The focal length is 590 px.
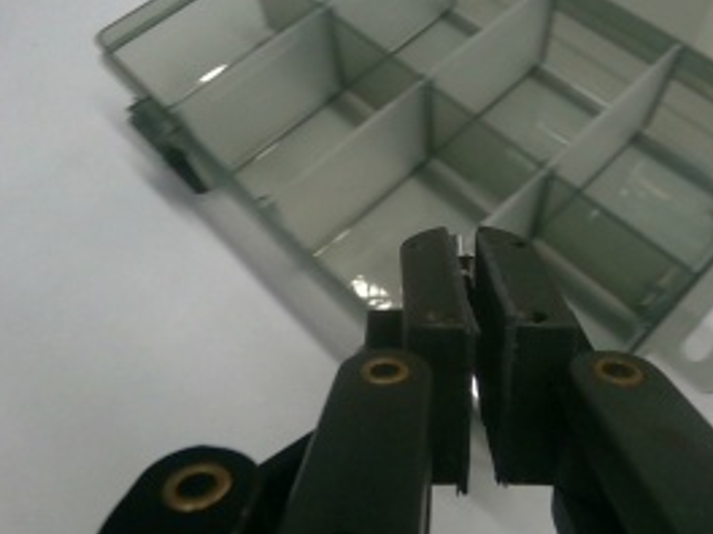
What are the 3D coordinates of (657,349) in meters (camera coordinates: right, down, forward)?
(0.074, 0.020, 0.139)

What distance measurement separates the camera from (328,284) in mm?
159

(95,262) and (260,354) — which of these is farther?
(95,262)

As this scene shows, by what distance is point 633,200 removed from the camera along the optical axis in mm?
195

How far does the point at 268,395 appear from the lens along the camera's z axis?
0.185 metres

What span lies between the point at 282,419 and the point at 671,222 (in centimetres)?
14.3

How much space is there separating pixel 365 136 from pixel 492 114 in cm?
6.7

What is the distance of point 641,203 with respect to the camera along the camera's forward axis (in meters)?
0.194

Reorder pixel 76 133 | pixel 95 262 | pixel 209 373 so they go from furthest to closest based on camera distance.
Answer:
1. pixel 76 133
2. pixel 95 262
3. pixel 209 373

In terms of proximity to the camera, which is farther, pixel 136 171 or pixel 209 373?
pixel 136 171

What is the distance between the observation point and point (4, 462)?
0.618 ft

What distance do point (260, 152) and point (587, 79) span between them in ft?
0.424

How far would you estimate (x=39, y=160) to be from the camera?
0.789 feet

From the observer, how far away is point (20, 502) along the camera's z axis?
7.16 inches

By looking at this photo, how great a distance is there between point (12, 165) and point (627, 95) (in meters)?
0.228

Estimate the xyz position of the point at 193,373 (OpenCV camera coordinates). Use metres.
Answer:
(-0.051, 0.034, 0.192)

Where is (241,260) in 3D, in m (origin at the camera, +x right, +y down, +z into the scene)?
(-0.039, -0.002, 0.208)

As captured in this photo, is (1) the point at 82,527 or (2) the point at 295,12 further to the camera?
(2) the point at 295,12

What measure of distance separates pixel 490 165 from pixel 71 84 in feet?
0.602

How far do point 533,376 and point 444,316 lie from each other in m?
0.014

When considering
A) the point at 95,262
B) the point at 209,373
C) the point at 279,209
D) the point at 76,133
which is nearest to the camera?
the point at 279,209

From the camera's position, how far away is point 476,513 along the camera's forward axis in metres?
0.162

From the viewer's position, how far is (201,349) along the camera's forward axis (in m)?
0.195
